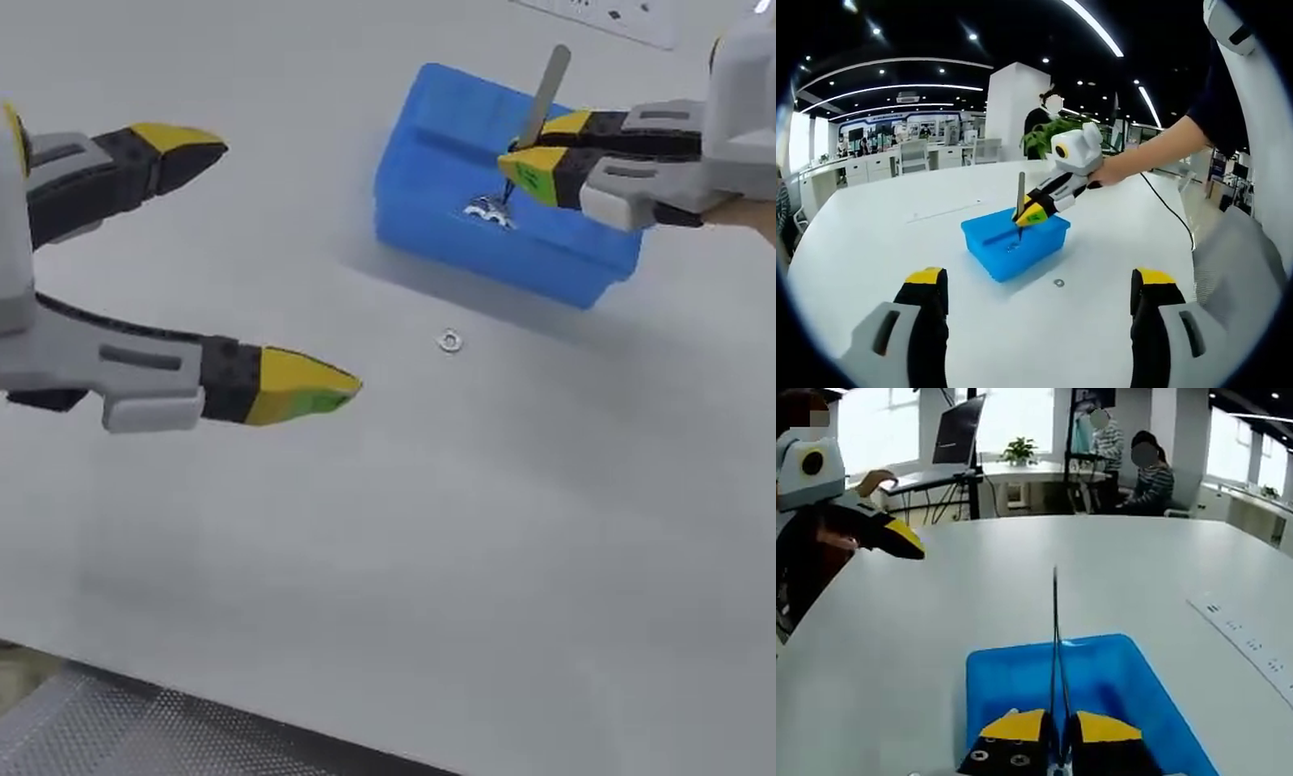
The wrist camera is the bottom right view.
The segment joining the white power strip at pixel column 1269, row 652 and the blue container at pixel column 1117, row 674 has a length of 0.221 m.
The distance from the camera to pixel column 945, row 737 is 0.166 m.
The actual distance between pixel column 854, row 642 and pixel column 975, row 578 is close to 0.200 m.
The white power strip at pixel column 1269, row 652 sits 0.219 m from the camera.
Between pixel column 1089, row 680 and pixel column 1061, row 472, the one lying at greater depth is pixel column 1061, row 472.
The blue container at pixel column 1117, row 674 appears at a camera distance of 0.193 m.
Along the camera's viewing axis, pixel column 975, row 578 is 0.390 m out.
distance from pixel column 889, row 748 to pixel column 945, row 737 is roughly 0.049 m
